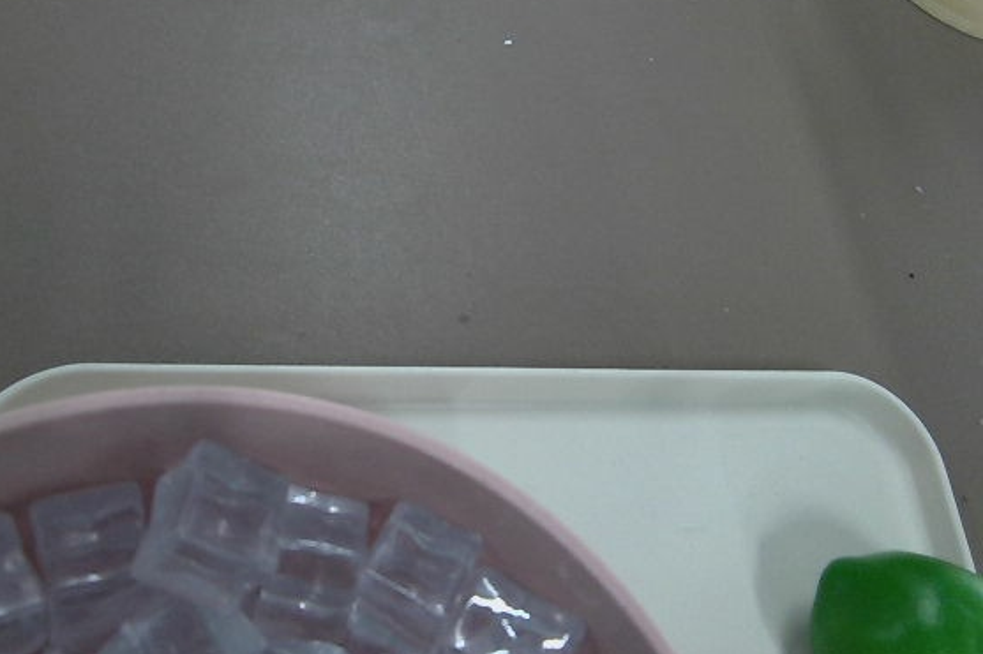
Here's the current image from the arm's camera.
At its longest, the ice at (424, 557) measures roughly 2.9 cm.
The distance between the lens and the bowl at (16, 457) is 14.9 cm.
Edge to edge, the ice at (424, 557) spans 1.9 cm.
